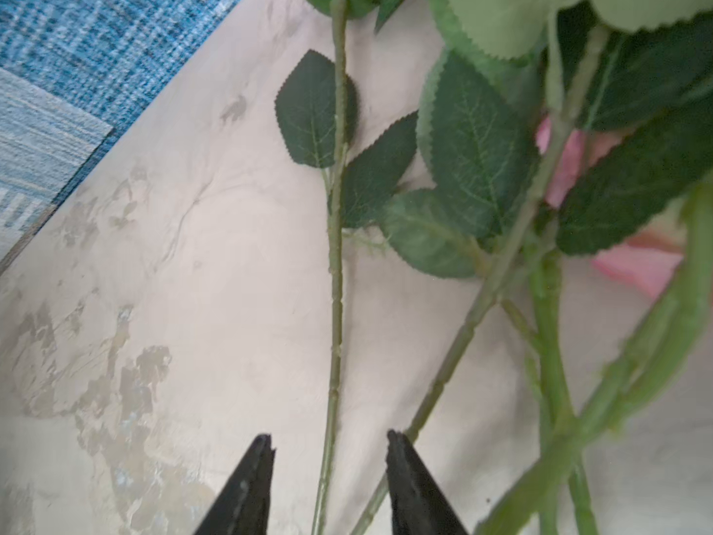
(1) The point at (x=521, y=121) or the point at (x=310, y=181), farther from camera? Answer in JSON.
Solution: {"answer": "point at (x=310, y=181)"}
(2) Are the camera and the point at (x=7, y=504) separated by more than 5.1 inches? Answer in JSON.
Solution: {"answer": true}
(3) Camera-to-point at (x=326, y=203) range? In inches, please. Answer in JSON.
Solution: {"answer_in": 6}
